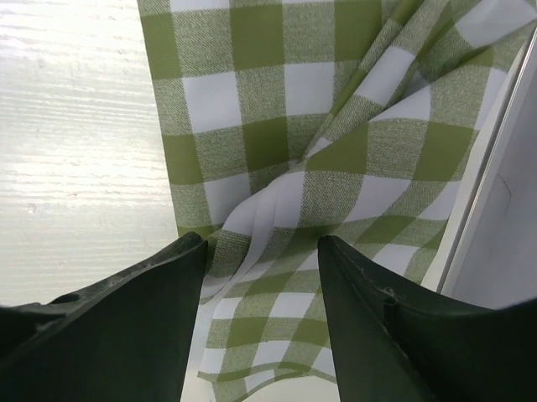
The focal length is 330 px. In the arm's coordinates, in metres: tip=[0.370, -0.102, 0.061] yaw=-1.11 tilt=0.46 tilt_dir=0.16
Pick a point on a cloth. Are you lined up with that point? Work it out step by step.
Cloth: pixel (320, 117)
Spot straight below the gripper: (262, 243)
Offset right in the picture: about 0.034 m
Offset up in the picture: about 0.049 m
Picture right, in the arm's axes = (cos(yaw), sin(yaw)) = (cos(-1.11), sin(-1.11)) = (0.445, -0.896)
Picture up, in the arm's axes = (-sin(yaw), cos(yaw)) = (0.896, 0.445)
Move = offset right * picture right + offset up * picture up = 0.034 * (0.445, -0.896) + 0.049 * (0.896, 0.445) = (0.059, -0.009) m
Goal = tip + move = (0.370, -0.102) + (0.059, -0.009) = (0.429, -0.111) m
Length of the move = sqrt(0.059^2 + (-0.009)^2) = 0.060 m
Lined up (within 0.02 m)? 0.060 >= 0.02, so no
